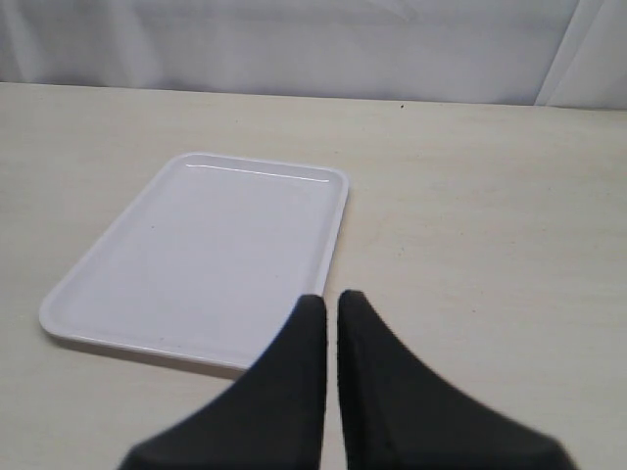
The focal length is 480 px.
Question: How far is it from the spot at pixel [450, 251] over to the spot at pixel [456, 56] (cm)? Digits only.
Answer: 33.4

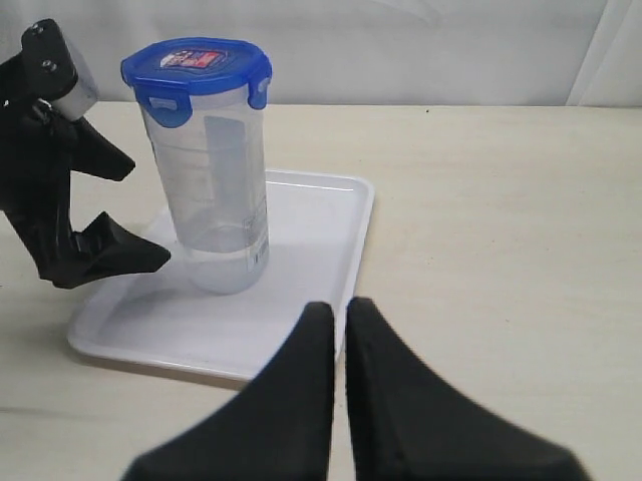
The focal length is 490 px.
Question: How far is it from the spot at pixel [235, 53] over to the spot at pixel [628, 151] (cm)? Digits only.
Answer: 50.4

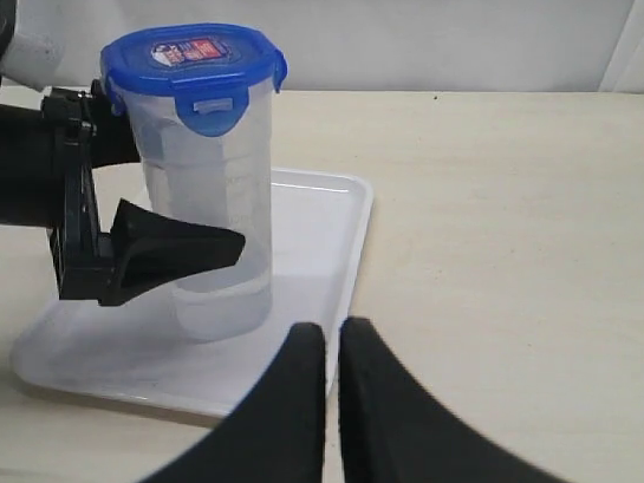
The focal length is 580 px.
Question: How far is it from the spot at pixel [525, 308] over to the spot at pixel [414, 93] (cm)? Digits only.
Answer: 37.1

